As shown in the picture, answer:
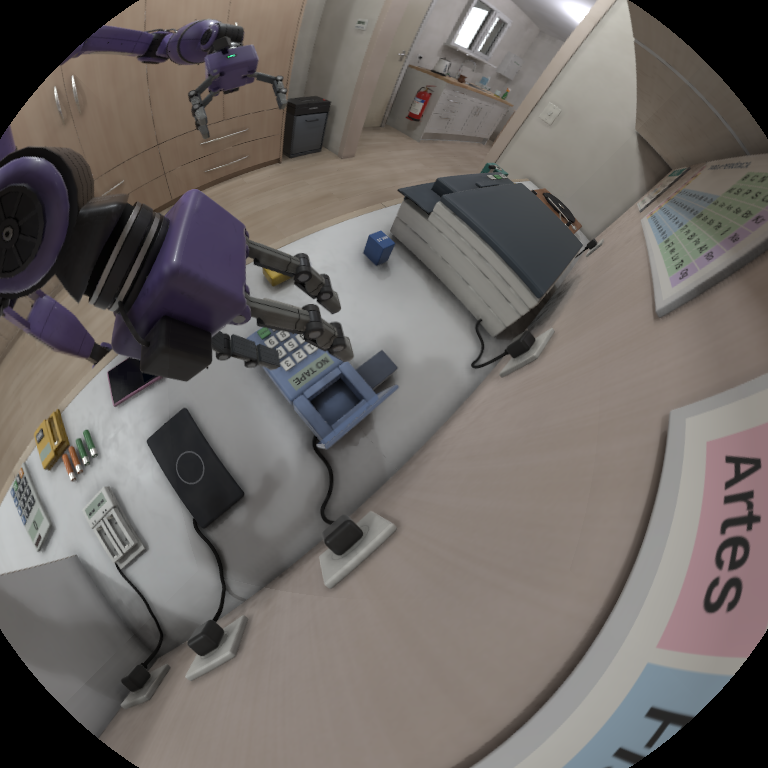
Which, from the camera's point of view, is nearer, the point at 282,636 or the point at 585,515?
the point at 585,515

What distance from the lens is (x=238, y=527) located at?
316 mm

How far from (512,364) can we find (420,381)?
15.7 centimetres

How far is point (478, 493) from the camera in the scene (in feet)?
0.584

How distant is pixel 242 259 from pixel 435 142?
12.451 feet

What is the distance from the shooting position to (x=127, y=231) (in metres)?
0.075

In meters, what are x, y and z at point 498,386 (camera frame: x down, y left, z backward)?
(0.004, -0.170, -0.383)

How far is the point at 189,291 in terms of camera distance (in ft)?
0.334

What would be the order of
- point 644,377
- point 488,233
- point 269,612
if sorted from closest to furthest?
point 644,377, point 269,612, point 488,233

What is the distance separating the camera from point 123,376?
0.309m

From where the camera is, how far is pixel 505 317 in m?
0.480

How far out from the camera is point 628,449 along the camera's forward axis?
0.091m

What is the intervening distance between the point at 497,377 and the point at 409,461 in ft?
0.660

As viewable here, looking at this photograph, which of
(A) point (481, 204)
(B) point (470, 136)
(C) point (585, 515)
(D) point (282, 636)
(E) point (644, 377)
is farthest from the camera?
(B) point (470, 136)

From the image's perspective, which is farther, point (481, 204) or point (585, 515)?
point (481, 204)

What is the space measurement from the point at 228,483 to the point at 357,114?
247.2 cm

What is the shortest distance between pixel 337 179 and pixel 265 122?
0.739m

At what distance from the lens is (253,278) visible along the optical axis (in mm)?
436

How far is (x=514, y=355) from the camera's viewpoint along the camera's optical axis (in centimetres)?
38.8

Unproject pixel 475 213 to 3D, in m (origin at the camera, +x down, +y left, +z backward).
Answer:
(-0.309, -0.166, -0.412)

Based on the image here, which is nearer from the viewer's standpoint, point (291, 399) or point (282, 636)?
point (282, 636)

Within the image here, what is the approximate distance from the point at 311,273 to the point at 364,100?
7.637 ft

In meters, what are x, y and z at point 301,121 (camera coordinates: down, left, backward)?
(-1.999, 0.628, -1.339)
